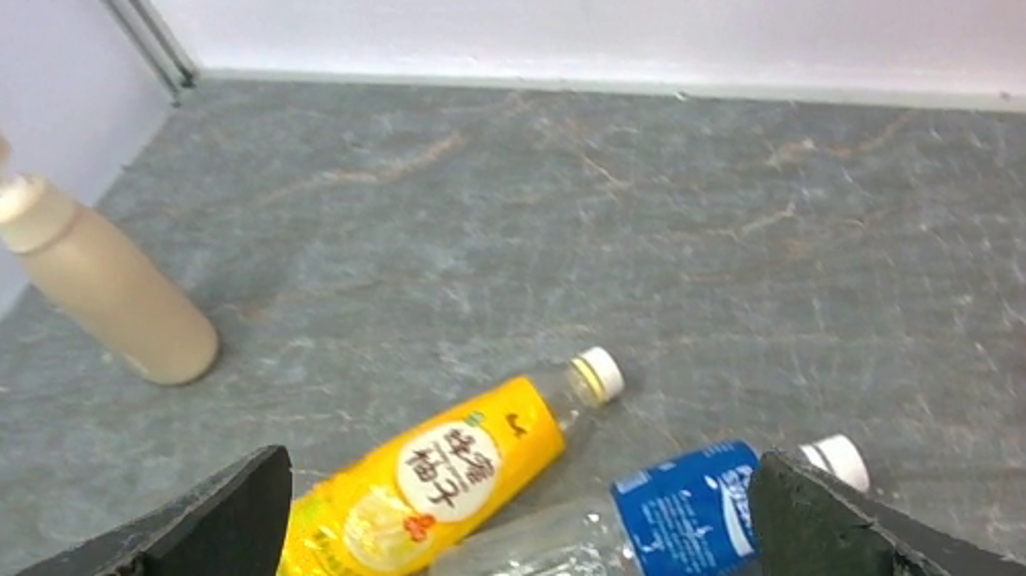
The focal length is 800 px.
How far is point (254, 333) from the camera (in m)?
0.59
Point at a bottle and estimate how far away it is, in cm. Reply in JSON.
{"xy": [76, 256], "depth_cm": 48.4}
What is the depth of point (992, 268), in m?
0.46
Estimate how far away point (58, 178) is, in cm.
78.2
